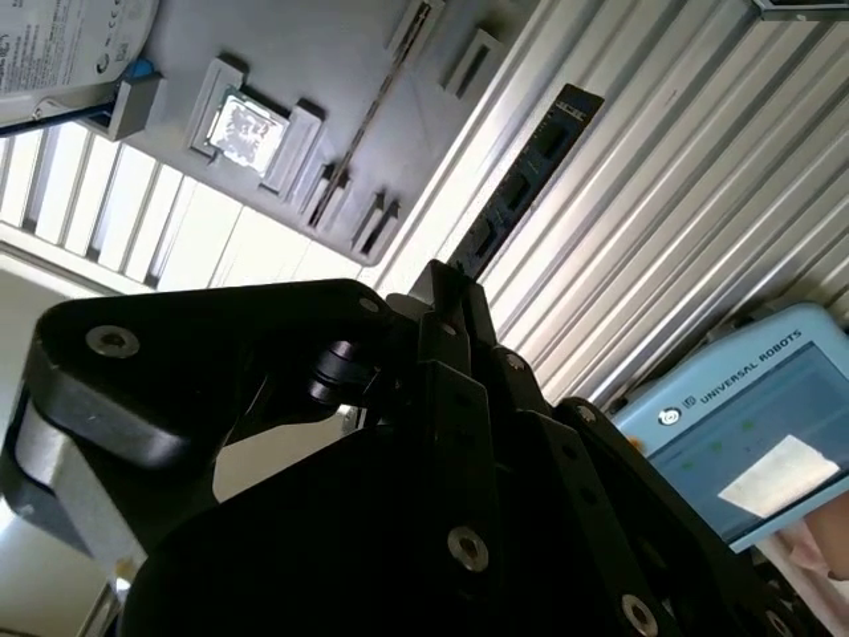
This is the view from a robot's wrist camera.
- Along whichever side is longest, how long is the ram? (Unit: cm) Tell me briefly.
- The real-world length of the ram comes to approximately 5.7cm.
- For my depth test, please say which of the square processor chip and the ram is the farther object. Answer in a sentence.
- Of the square processor chip and the ram, the one with the larger depth is the square processor chip.
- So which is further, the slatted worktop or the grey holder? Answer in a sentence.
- As for the slatted worktop and the grey holder, the farther away is the slatted worktop.
